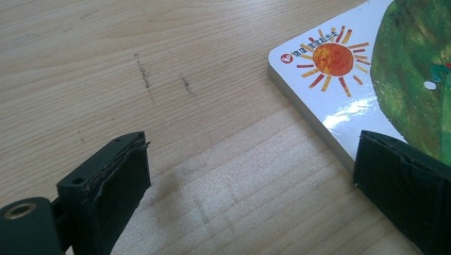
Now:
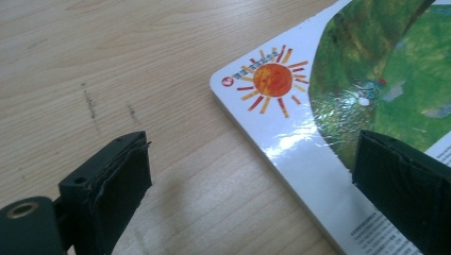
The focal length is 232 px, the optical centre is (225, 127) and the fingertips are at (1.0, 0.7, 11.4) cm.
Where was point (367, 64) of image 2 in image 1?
[433, 48]
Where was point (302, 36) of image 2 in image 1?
[362, 18]
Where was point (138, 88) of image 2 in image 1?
[192, 62]
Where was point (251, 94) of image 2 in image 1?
[311, 71]
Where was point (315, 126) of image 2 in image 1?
[379, 107]
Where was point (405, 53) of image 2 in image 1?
out of view
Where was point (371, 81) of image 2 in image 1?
[438, 65]
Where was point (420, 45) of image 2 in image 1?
out of view
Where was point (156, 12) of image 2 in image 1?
out of view
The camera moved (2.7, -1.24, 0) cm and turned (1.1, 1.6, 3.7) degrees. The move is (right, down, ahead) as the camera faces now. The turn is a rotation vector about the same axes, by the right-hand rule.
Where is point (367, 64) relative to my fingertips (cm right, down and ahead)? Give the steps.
In image 1: (433, 48)
Lens distortion: small
Without the rotation = (433, 48) rotated by (-1.1, -1.6, -3.7) degrees = (415, 42)
Disparity in x = 415 − 367 = 48 px
Pixels from centre = 415 − 225 = 190 px
Depth = (focal length × move right − pixels from centre × move ahead) / disparity = (232 × 2.7 − 190 × 0) / 48 = (626.4 − 0) / 48 = 626.4 / 48 = 13.0 cm
Right of the camera = (x − centre x) × depth / focal length = (367 − 225) × 13.0 / 232 = 8.0 cm
Down from the camera = (y − centre y) × depth / focal length = (64 − 127) × 13.0 / 232 = -3.5 cm
Offset = (right, down, depth) − fingertips = (8.0, -3.5, 13.0) − (1.0, 0.7, 11.4) = (7.0, -4.2, 1.6) cm
Would closing now pinch that exact spot? no
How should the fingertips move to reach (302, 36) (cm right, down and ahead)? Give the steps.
In image 1: (362, 18)
Lens distortion: small
Without the rotation = (362, 18) rotated by (-1.1, -1.6, -3.7) degrees = (345, 17)
Disparity in x = 345 − 302 = 43 px
Pixels from centre = 345 − 225 = 120 px
Depth = (focal length × move right − pixels from centre × move ahead) / disparity = (232 × 2.7 − 120 × 0) / 43 = (626.4 − 0) / 43 = 626.4 / 43 = 14.6 cm
Right of the camera = (x − centre x) × depth / focal length = (302 − 225) × 14.6 / 232 = 4.8 cm
Down from the camera = (y − centre y) × depth / focal length = (36 − 127) × 14.6 / 232 = -5.7 cm
Offset = (right, down, depth) − fingertips = (4.8, -5.7, 14.6) − (1.0, 0.7, 11.4) = (3.8, -6.4, 3.2) cm
Would closing now pinch that exact spot? no
